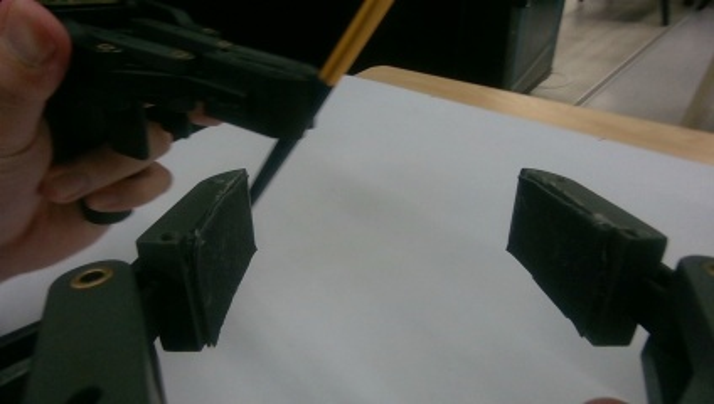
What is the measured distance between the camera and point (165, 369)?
226 millimetres

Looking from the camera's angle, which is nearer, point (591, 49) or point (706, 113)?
point (706, 113)

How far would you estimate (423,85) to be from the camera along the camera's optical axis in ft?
1.805

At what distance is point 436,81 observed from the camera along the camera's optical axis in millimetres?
551

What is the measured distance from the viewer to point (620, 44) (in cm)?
232.3

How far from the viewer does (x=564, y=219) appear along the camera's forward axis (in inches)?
3.23

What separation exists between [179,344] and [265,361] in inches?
6.41

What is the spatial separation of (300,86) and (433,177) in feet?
0.770

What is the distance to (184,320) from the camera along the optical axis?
2.78 inches

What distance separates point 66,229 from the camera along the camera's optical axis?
0.629 ft

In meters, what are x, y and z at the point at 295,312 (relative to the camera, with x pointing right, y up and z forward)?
(-0.041, -0.074, 0.246)

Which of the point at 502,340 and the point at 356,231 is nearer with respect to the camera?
the point at 502,340

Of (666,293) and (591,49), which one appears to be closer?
(666,293)

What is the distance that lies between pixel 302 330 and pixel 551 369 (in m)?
0.144

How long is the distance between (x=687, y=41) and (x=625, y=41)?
30.8cm

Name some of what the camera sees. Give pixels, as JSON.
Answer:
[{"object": "brush handle", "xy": [278, 165]}]

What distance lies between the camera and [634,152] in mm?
330

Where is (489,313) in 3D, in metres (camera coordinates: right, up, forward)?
(0.082, -0.069, 0.225)
